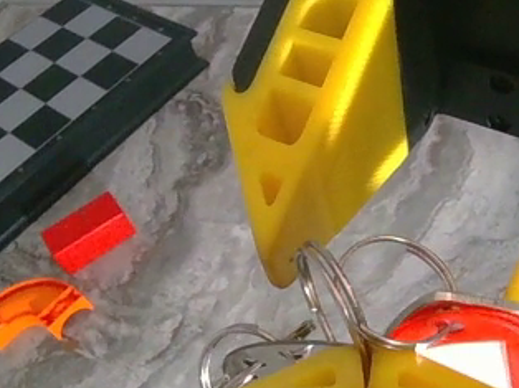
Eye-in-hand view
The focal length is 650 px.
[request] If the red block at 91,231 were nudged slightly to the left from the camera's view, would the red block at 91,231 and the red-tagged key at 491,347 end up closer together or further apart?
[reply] Further apart
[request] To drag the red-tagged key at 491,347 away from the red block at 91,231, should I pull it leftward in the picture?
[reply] No
